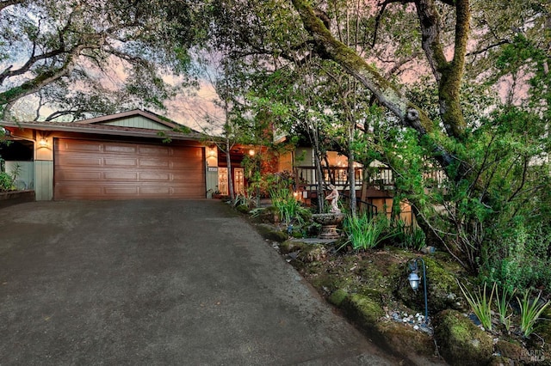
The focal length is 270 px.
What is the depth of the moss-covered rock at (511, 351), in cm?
205.7
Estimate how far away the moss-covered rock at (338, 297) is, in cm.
323.2
